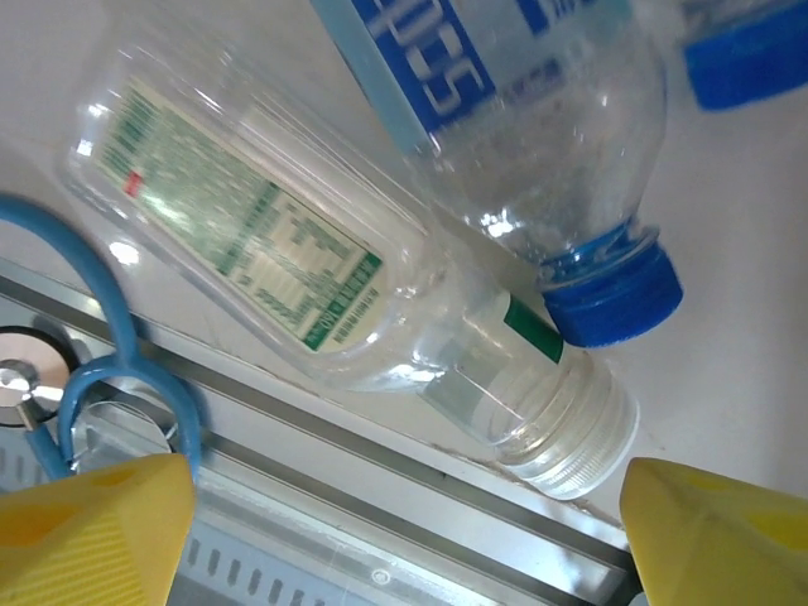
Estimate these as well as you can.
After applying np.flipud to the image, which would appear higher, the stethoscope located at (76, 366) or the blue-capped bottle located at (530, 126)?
the stethoscope

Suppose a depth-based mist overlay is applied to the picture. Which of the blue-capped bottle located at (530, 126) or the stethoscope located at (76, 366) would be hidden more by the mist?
the stethoscope

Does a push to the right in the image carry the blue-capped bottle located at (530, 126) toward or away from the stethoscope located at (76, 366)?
away from

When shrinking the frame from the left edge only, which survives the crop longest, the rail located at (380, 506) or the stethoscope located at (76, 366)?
the rail

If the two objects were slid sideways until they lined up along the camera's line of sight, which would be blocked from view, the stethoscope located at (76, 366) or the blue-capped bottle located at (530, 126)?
the stethoscope

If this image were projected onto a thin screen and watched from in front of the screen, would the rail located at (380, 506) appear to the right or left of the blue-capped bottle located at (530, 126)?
left

